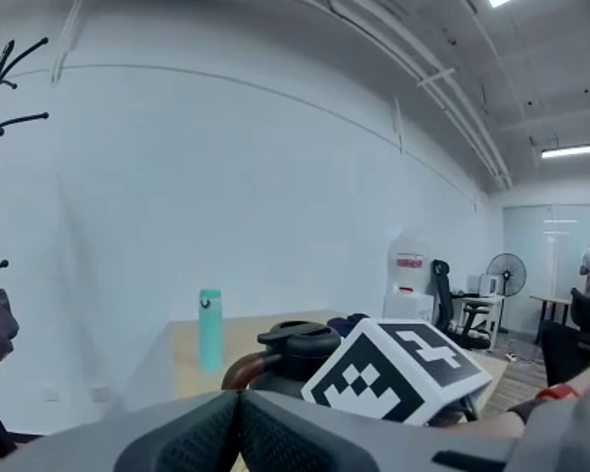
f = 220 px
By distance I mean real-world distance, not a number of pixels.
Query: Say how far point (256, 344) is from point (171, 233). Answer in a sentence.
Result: Taking depth into account, point (256, 344) and point (171, 233) are 68.3 centimeters apart.
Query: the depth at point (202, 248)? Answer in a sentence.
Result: The distance between the lens and point (202, 248) is 105.8 centimeters.
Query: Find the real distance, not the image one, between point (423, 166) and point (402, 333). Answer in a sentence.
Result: distance from point (423, 166) to point (402, 333) is roughly 301.7 centimeters
